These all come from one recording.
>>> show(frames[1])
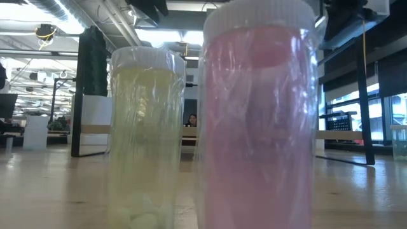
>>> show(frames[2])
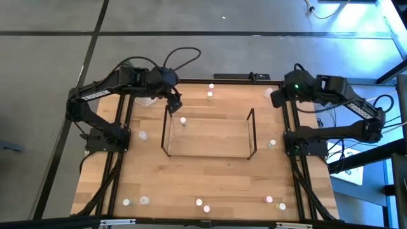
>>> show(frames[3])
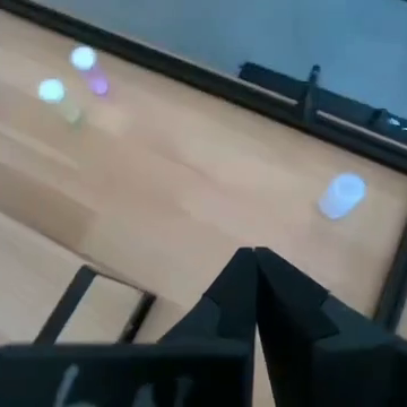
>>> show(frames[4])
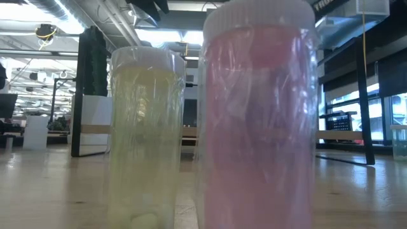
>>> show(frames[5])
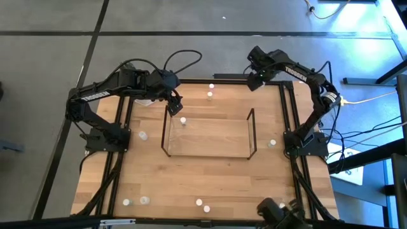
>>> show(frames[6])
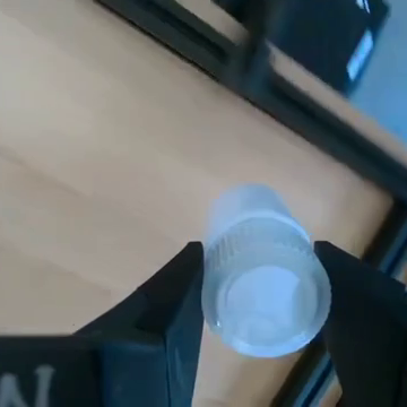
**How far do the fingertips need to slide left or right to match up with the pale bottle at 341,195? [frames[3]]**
right: 10.9 cm

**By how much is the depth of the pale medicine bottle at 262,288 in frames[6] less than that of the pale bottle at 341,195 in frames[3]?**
27.6 cm

